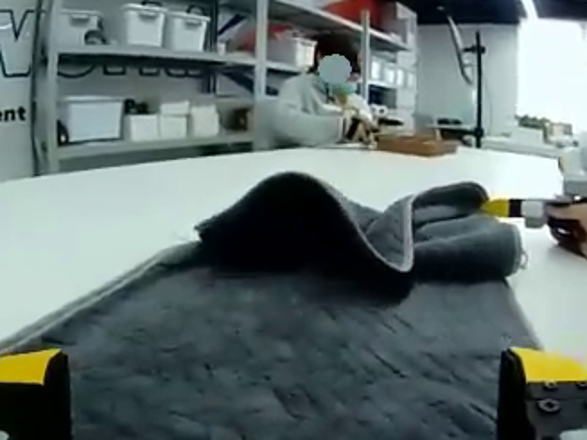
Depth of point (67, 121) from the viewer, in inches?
About 74.3in.
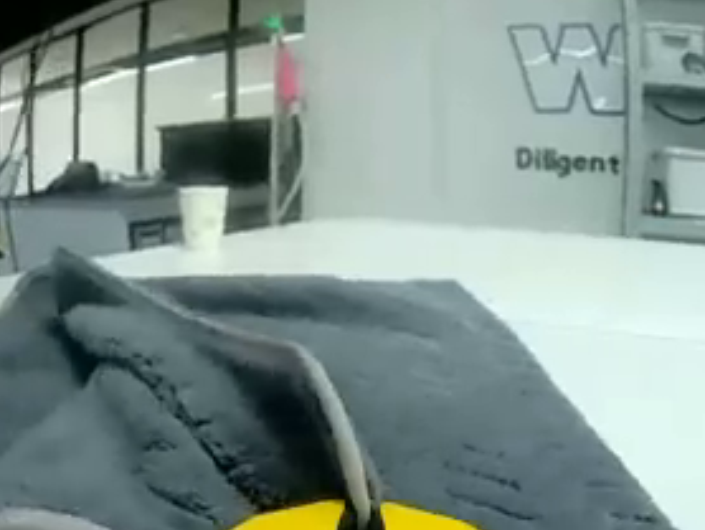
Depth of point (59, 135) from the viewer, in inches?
About 188.9in.
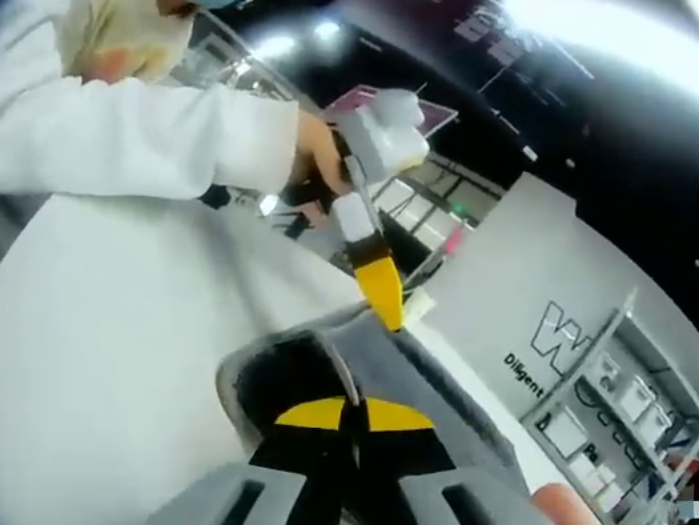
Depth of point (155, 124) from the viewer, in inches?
About 6.1in.
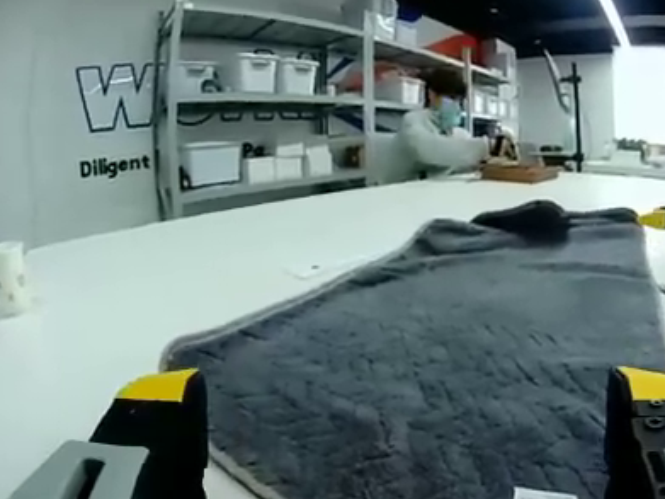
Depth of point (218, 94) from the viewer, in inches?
About 74.5in.
